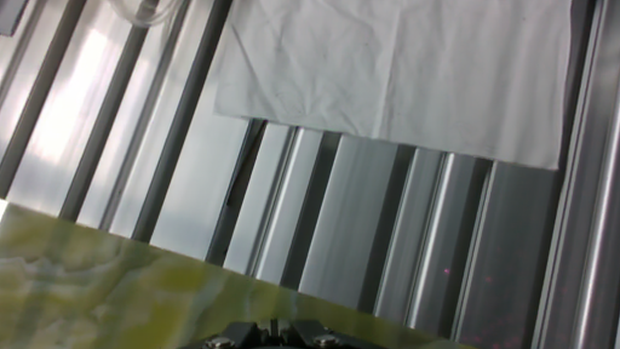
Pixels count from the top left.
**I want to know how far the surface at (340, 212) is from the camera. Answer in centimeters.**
28.5

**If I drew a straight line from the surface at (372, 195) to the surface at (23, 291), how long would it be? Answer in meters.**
0.183

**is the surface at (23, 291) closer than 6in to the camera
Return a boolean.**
false

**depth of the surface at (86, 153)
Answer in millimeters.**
287

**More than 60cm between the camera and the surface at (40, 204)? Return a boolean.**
false

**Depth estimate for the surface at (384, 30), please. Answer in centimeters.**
30.6

